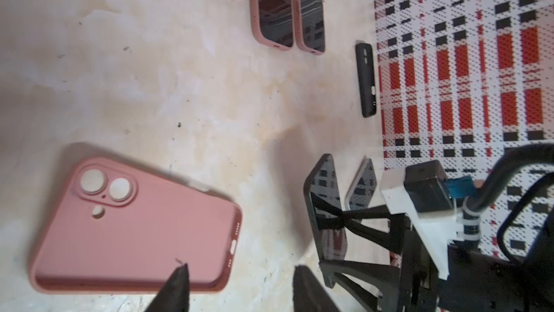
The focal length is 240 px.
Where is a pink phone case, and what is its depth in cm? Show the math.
Location: (172, 225)
Edges: (50, 217), (229, 274)
Size in the image = √((229 - 50)² + (274 - 217)²) = 188 px
Actual size ≈ 15.2 cm
Depth = focal length × actual size / size in the image = 240 × 15.2 / 188 = 19.4 cm
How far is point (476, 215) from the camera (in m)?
0.190
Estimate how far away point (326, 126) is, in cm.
39.4
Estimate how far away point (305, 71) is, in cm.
35.3
